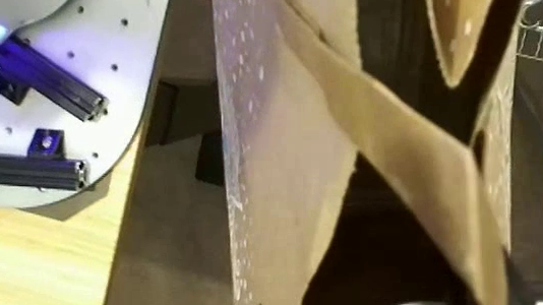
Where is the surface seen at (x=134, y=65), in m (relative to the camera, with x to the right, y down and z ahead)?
(-0.118, -0.074, 0.677)

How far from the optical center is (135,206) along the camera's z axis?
168.6 cm

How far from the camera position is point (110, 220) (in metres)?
0.70

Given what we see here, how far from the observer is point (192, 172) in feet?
5.43

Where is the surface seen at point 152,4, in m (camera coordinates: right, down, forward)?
(-0.101, -0.125, 0.669)

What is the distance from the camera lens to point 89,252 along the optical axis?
0.71 meters

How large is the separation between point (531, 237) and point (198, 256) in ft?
2.40

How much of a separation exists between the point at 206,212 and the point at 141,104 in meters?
0.99

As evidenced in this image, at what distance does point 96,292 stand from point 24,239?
82 mm

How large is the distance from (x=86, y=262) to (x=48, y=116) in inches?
5.46

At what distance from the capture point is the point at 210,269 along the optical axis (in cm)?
167.3

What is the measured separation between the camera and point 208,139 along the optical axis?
62.13 inches

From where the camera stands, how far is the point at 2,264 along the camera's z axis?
0.72m

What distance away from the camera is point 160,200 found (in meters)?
1.68

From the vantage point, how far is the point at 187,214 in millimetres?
1668

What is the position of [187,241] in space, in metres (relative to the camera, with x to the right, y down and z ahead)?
(-0.185, 0.200, 1.674)
